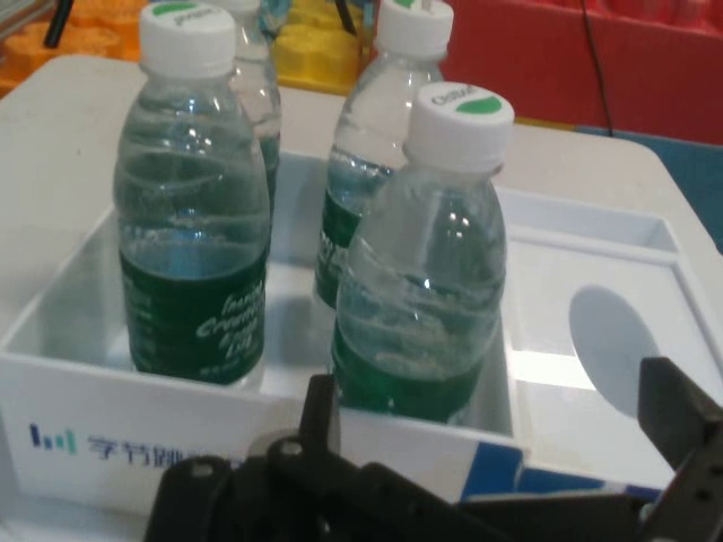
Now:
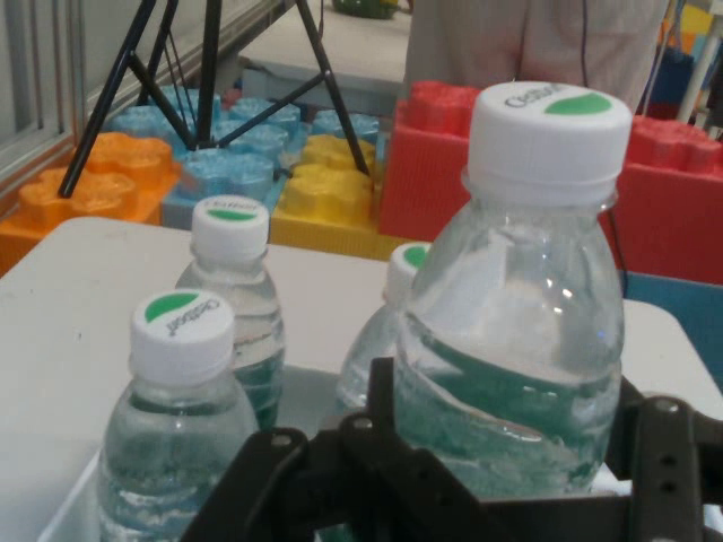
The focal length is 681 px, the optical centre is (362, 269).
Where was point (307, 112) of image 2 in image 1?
out of view
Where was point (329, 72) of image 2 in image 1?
out of view
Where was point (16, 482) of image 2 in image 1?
[30, 264]
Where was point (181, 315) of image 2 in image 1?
[186, 13]
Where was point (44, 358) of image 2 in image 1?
[46, 169]
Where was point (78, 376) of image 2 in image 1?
[81, 185]
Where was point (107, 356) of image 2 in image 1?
[107, 169]
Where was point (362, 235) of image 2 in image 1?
hidden
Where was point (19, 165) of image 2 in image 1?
[3, 18]
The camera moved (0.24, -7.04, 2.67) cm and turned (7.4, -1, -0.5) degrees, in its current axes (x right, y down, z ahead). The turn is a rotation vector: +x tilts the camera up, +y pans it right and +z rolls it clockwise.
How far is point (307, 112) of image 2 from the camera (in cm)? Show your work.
In image 1: out of view, so can't triangulate
Estimated depth ≈ 133.1 cm
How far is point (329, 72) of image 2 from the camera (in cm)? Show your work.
In image 1: out of view, so can't triangulate
Estimated depth ≈ 98.9 cm
